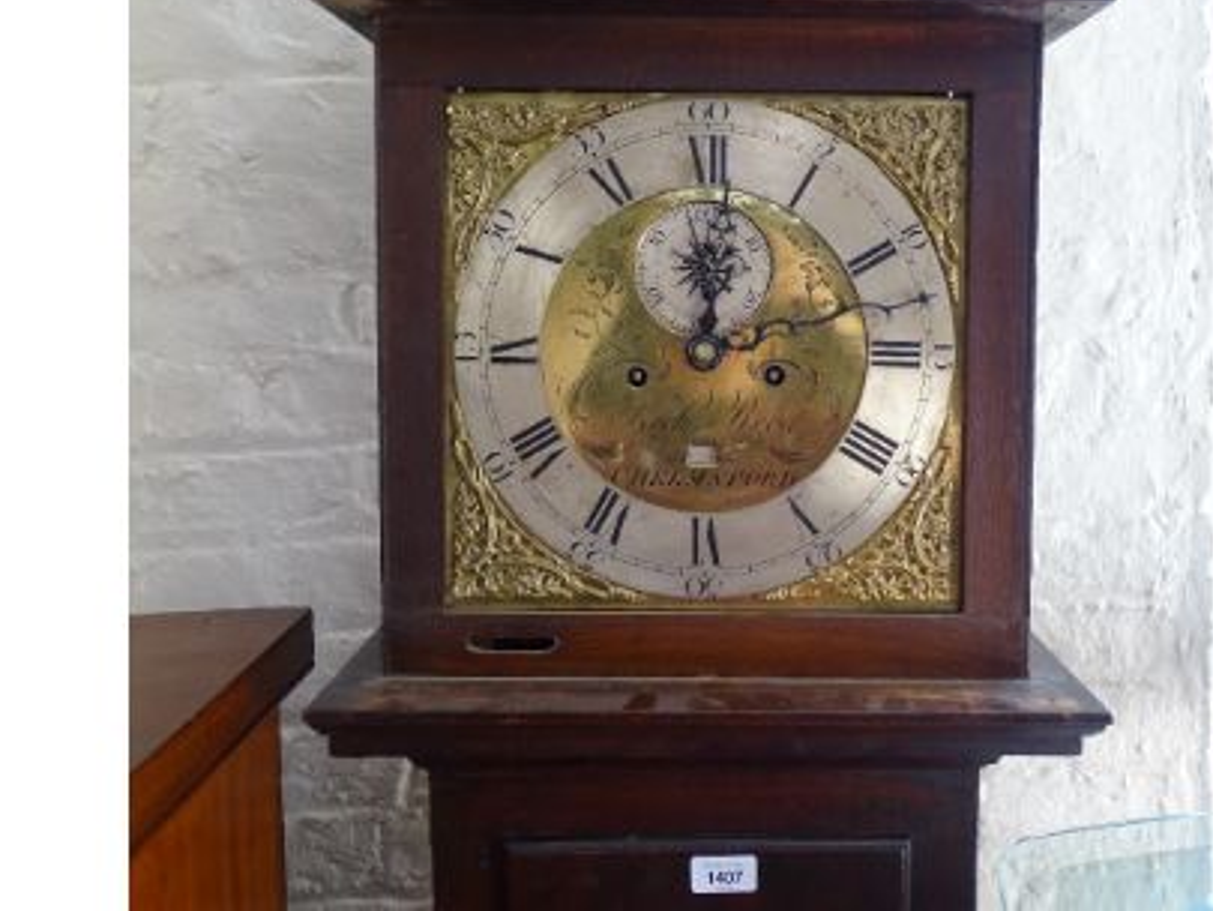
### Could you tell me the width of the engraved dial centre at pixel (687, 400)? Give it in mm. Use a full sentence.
The width of the engraved dial centre at pixel (687, 400) is 191 mm.

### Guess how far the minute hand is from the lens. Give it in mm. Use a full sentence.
The estimated depth of the minute hand from the camera is 1181 mm.

